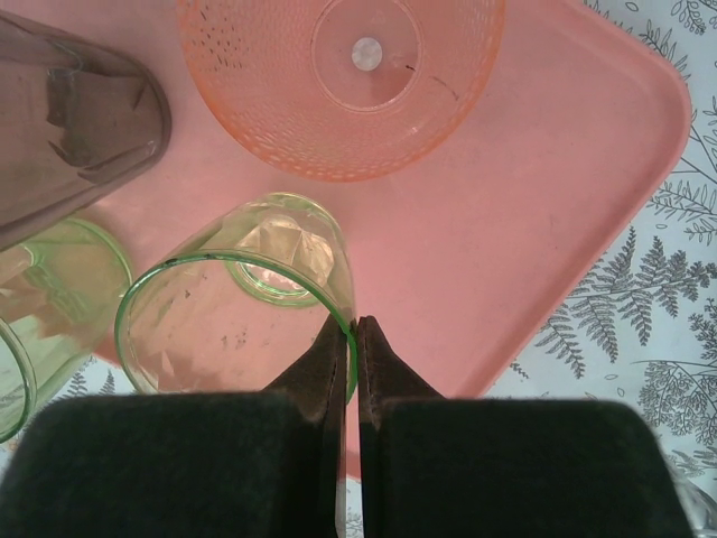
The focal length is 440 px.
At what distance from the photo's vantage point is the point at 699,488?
269 millimetres

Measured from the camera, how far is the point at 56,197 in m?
0.14

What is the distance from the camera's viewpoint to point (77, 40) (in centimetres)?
16.3

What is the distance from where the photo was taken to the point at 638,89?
0.19 metres

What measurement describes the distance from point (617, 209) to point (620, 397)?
0.12 meters

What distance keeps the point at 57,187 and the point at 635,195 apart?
23.0cm

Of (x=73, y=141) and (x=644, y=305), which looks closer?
(x=73, y=141)

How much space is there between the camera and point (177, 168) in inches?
8.62

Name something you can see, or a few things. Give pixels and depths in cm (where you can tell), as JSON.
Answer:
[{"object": "salmon tray", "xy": [538, 223], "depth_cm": 21.3}, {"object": "green glass", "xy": [224, 325]}]

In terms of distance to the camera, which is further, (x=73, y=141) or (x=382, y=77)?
(x=382, y=77)

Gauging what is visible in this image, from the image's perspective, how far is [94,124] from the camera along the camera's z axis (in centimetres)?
15.1

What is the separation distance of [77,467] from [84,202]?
15.5cm

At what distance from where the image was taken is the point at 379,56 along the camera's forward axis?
0.19 metres

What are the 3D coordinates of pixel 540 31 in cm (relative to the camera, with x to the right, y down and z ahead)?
(7.5, -9.8, 18.3)

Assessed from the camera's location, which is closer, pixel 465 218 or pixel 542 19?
pixel 542 19

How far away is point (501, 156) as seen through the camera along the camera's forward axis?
20.3 centimetres

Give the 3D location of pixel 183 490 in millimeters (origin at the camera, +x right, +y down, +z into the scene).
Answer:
(-13, 16, 31)

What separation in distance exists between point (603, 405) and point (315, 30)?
0.645ft
